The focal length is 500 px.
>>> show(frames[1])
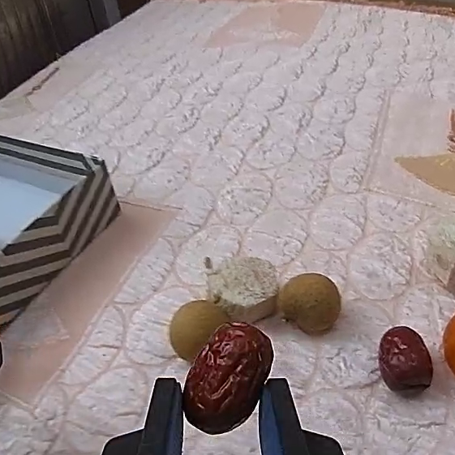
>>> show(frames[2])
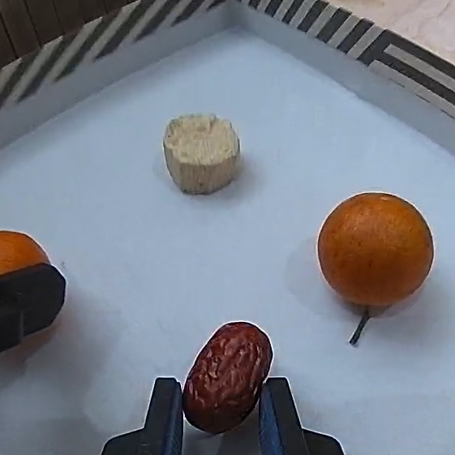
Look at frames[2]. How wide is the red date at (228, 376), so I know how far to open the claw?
1.8 cm
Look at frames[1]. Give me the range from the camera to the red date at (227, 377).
11.4 cm
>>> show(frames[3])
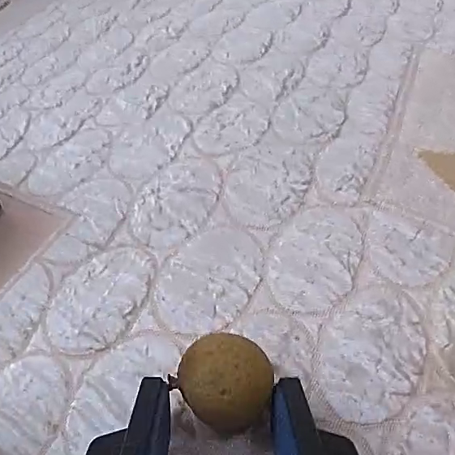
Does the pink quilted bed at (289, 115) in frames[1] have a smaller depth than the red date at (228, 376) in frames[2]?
nope
